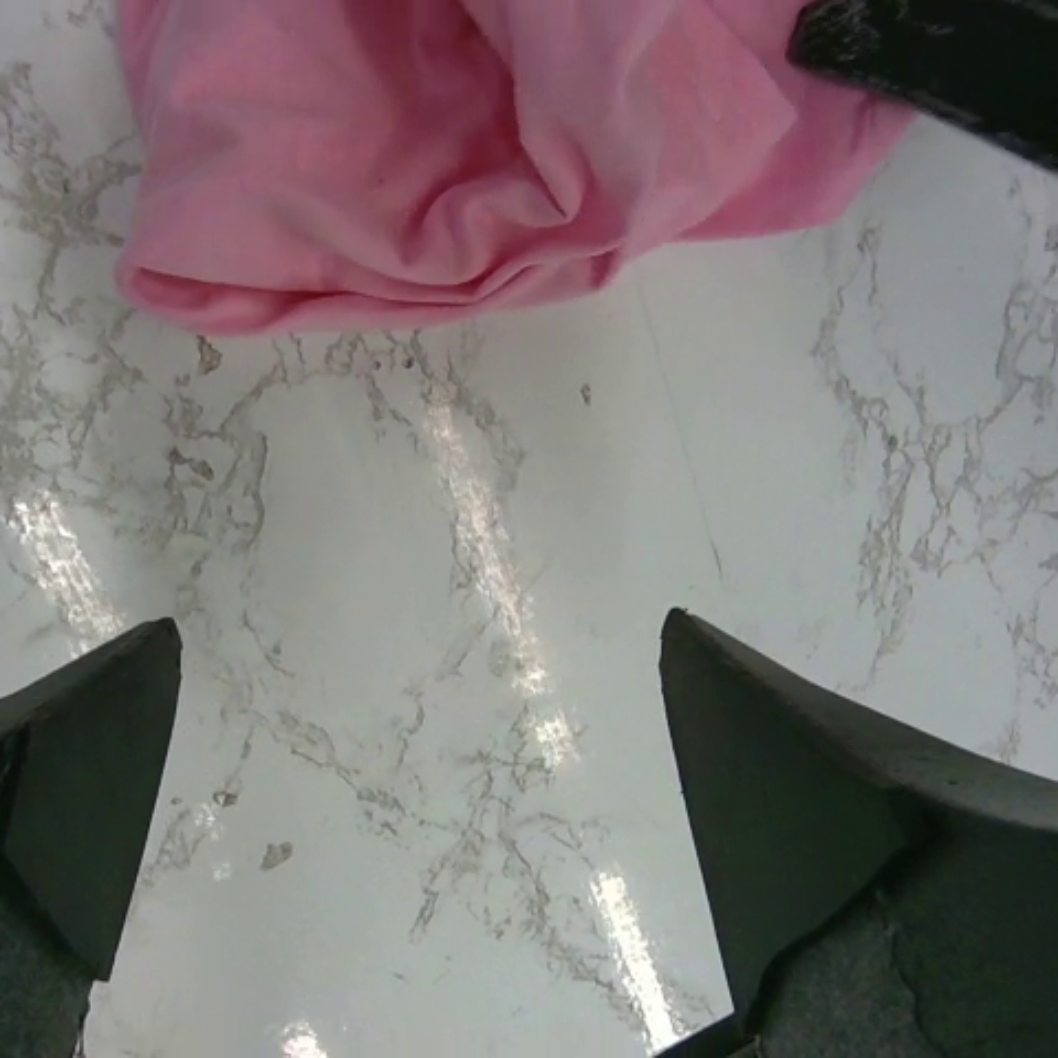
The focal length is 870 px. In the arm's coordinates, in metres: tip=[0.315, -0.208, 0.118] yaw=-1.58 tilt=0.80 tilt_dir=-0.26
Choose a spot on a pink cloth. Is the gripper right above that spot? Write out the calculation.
Pink cloth: pixel (366, 164)
Spot straight below the gripper: (332, 558)
Error right in the image ≈ 0.004 m
Error up in the image ≈ 0.098 m
Image right, in the arm's axes = (cos(yaw), sin(yaw)) = (cos(-1.58), sin(-1.58)) = (-0.009, -1.000)
Image up, in the arm's axes = (-sin(yaw), cos(yaw)) = (1.000, -0.009)
Move = error right × image right + error up × image up = 0.004 × (-0.009, -1.000) + 0.098 × (1.000, -0.009) = (0.098, -0.005) m
Goal = tip + move = (0.315, -0.208) + (0.098, -0.005) = (0.413, -0.213) m
Distance to move = √(0.098² + (-0.005)²) = 0.098 m
Lined up (within 0.02 m)? 0.098 ≥ 0.02, so no
